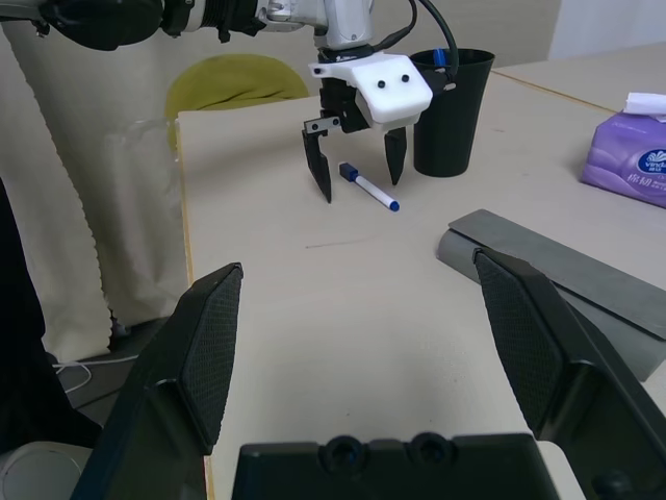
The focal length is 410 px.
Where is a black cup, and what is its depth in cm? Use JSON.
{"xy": [444, 129], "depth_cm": 39.7}
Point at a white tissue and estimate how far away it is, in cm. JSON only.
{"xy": [650, 104], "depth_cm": 35.4}
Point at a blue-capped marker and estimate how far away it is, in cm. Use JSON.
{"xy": [348, 171], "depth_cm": 43.0}
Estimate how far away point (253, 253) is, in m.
0.34
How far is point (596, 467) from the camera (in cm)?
7.7
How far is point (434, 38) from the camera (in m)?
1.19
